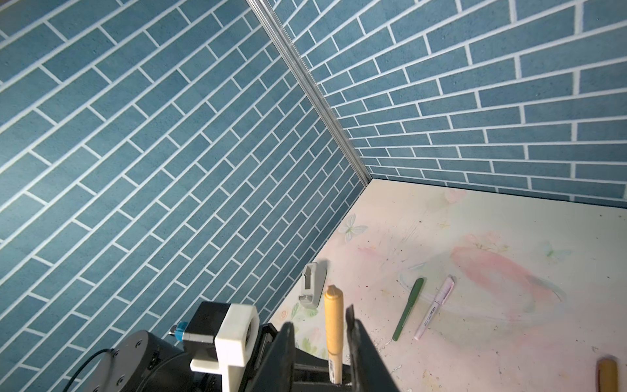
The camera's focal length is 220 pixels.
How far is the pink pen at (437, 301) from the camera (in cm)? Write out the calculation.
Real span ≈ 14.2 cm
Opposite edges: (415, 339), (452, 278)
Span in the image = √((452 − 415)² + (339 − 278)²) = 71 px
Distance from the camera = focal length × real span / span in the image = 220 × 14.2 / 71 = 44.0 cm
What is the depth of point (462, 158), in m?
0.543
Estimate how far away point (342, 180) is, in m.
0.860
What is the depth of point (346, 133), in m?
0.789
